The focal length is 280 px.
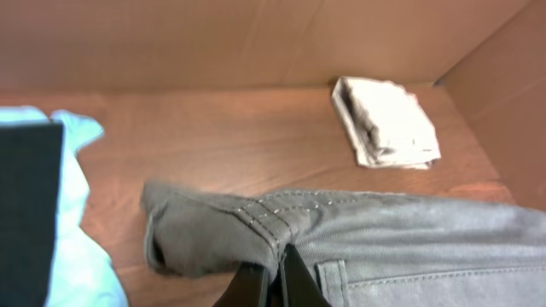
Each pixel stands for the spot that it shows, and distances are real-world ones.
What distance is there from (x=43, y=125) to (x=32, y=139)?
3.0 cm

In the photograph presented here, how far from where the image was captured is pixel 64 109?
0.56 m

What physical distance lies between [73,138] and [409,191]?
0.79m

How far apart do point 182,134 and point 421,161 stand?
2.167ft

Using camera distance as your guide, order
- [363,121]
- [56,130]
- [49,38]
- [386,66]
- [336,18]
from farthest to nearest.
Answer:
[386,66] → [363,121] → [336,18] → [56,130] → [49,38]

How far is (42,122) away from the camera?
19.80 inches

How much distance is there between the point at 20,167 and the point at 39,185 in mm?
45

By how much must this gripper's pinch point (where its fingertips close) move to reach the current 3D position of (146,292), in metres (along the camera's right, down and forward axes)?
(-0.216, 0.200, 0.370)

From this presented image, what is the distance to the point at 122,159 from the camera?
555mm

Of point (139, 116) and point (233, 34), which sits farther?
point (139, 116)

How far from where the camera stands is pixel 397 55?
2.640ft

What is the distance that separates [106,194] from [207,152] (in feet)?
0.69

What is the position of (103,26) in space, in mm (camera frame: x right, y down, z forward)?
(-286, -214, 460)

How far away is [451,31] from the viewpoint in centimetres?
78.0

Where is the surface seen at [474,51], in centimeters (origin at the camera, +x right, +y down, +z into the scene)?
(67.4, -34.5, 92.2)

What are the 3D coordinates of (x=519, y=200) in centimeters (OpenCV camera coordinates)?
(78.4, 14.9, 87.5)

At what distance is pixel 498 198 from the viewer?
2.795ft

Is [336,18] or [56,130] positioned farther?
[336,18]

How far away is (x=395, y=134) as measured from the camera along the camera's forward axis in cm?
76.2

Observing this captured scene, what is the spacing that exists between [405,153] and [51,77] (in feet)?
2.79

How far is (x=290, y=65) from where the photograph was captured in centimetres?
70.4

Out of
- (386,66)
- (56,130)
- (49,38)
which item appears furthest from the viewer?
(386,66)

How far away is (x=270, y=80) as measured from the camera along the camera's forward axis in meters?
0.74

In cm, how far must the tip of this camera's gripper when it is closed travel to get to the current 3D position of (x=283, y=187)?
54.5

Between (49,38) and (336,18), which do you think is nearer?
(49,38)

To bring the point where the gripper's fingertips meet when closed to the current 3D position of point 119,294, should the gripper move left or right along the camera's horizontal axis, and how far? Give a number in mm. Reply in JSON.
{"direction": "left", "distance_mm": 252}

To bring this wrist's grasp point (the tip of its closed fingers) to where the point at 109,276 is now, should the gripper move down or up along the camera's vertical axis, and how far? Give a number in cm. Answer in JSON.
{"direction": "down", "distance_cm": 17.0}
